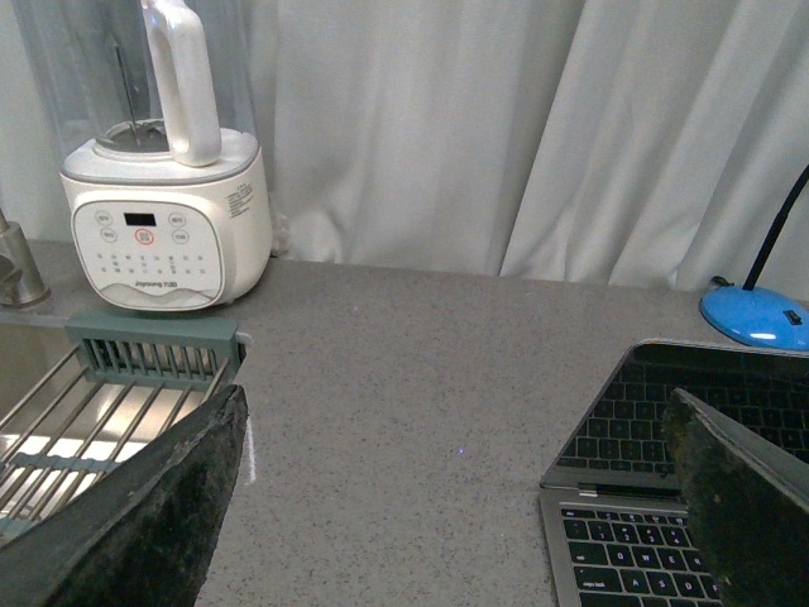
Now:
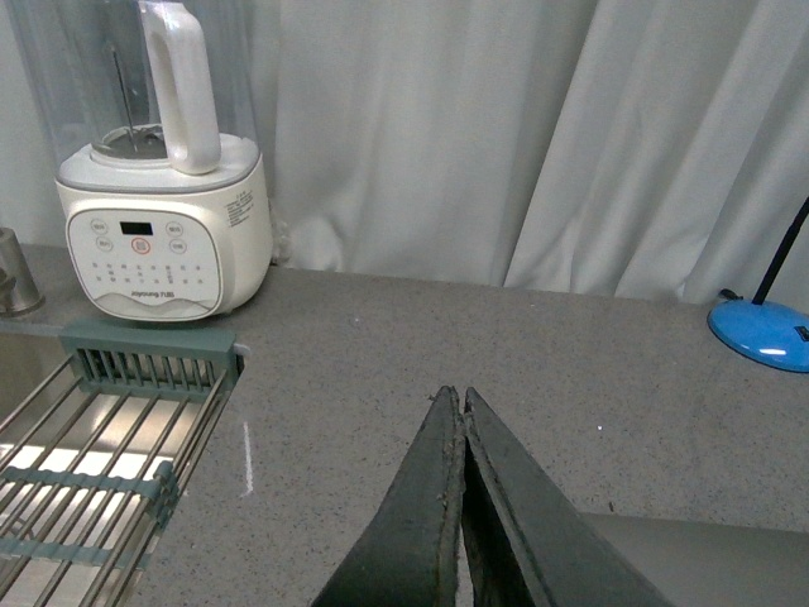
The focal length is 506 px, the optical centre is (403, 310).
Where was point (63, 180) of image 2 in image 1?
[68, 173]
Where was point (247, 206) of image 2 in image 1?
[247, 198]
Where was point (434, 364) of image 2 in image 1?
[431, 350]
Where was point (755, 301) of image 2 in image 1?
[745, 287]
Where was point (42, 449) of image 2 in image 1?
[48, 439]
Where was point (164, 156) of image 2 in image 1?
[166, 149]
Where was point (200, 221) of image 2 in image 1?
[202, 212]
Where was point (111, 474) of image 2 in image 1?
[118, 460]
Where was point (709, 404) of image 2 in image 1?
hidden
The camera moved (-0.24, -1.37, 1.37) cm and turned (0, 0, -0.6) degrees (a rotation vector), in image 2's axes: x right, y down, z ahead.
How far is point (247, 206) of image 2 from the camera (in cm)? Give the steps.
Same point in image 1: (247, 198)
Lens distortion: small
Without the rotation = (247, 198) rotated by (0, 0, 0.6) degrees = (248, 196)
Shift in y = 196 - 206 = -10 px
Pixels from centre = 196 - 310 = -114 px
Depth = (focal length × move down - pixels from centre × move ahead) / shift = (506 × (-1.37) - (-114) × 1.37) / (-10) = (-693.22 - (-156.18)) / (-10) = -537.04 / (-10) = 53.7 cm
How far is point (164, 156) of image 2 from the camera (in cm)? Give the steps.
Same point in image 1: (166, 149)
Lens distortion: small
Without the rotation = (166, 149) rotated by (0, 0, 0.6) degrees = (168, 147)
Shift in y = 147 - 156 = -9 px, too small to triangulate
Depth ≈ 52.5 cm
